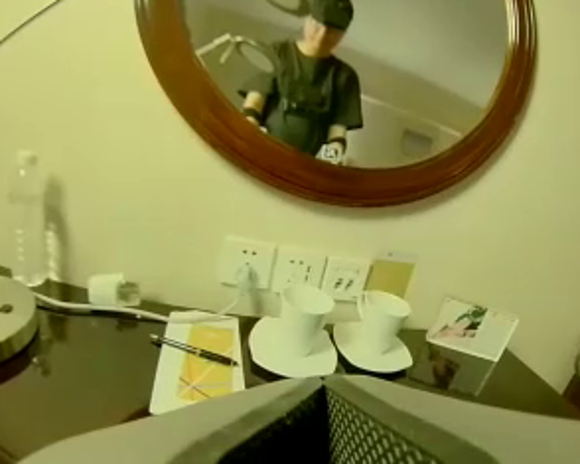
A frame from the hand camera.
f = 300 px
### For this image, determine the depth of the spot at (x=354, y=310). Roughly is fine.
The spot at (x=354, y=310) sits about 58 centimetres away.

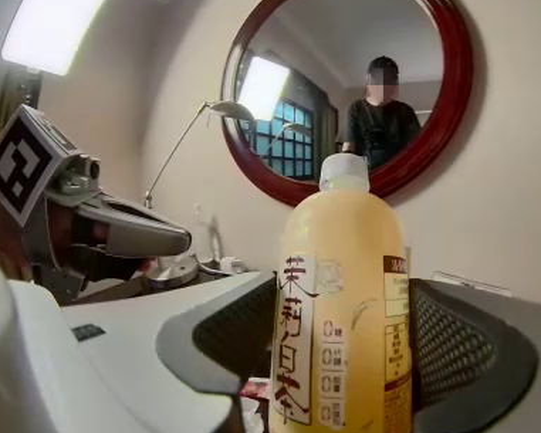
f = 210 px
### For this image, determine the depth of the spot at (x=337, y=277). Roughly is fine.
The spot at (x=337, y=277) sits about 8 centimetres away.

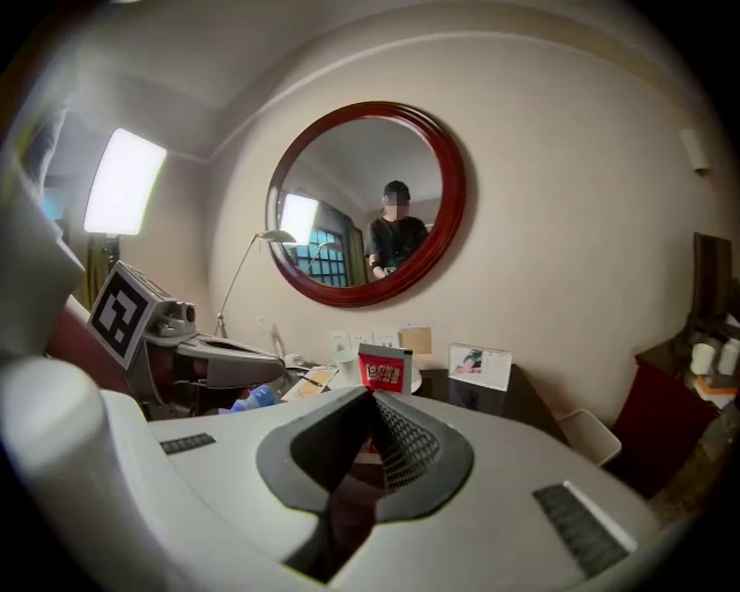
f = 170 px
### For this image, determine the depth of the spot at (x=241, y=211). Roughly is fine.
The spot at (x=241, y=211) sits about 74 centimetres away.

